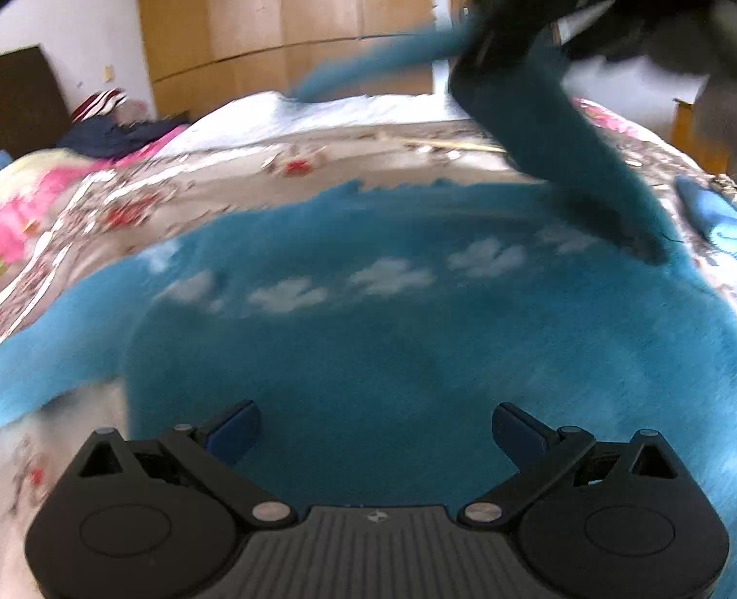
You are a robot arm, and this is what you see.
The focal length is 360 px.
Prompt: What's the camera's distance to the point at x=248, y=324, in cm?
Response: Approx. 19.2 centimeters

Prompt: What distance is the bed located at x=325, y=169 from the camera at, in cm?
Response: Approx. 46.3 centimeters

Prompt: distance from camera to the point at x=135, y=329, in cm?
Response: Approx. 16.4 centimeters

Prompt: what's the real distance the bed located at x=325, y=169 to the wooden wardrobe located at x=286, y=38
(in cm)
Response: Approx. 157.9 centimeters

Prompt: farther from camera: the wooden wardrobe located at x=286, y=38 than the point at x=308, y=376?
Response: Yes

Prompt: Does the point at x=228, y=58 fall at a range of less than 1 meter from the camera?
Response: No

